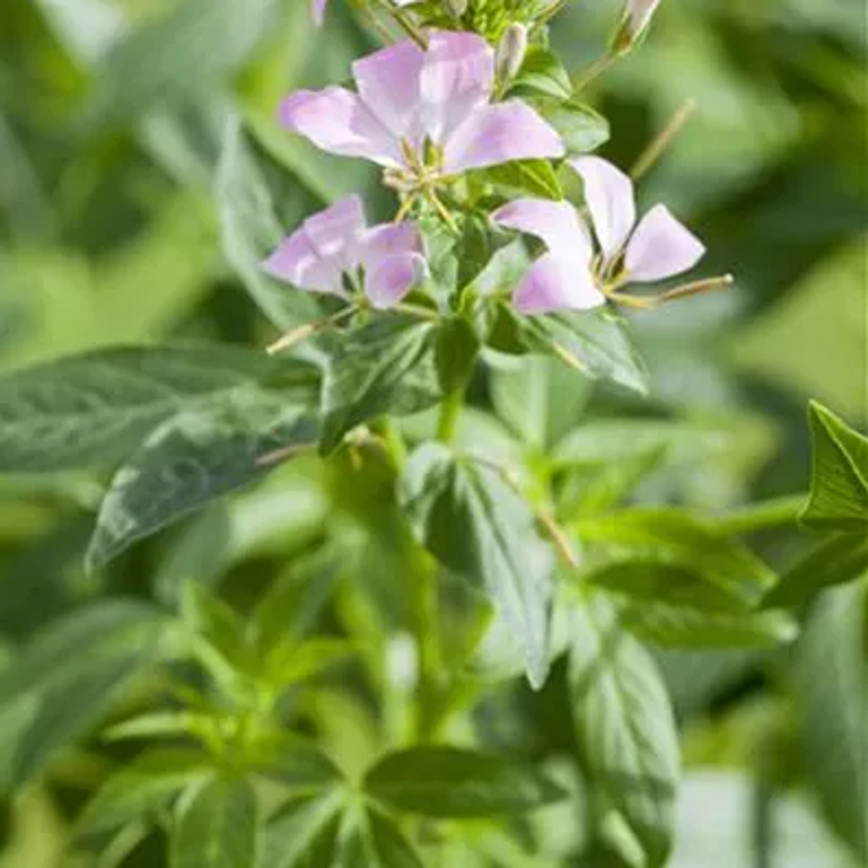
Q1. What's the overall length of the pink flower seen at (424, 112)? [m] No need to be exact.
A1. 0.04m.

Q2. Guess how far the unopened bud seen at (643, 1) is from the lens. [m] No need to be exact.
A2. 0.50m.

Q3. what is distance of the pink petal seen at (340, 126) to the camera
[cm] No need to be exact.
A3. 49cm.

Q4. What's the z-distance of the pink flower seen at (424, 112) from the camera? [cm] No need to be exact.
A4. 49cm.

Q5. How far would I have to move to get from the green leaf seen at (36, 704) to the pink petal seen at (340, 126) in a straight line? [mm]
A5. 149mm.

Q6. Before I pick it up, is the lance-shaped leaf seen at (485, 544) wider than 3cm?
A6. No.

